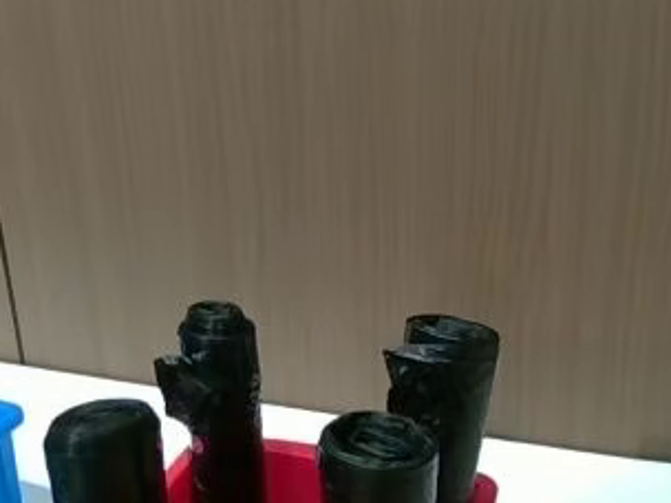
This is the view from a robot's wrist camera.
Q1. In this photo, does point (x=195, y=40) lie less than 2000 mm from the point the shot was taken from?
A1. yes

Q2. From the camera's point of view, which is nearer: point (x=650, y=294) or point (x=69, y=237)?
A2. point (x=650, y=294)

Q3. farther from camera: point (x=301, y=292) or point (x=652, y=51)?
A3. point (x=301, y=292)

Q4. Point (x=23, y=60) — depth in millimeters?
A4. 679 mm

Q5. Tell me if point (x=126, y=69) is nearer to the camera than 280 mm.
A5. no

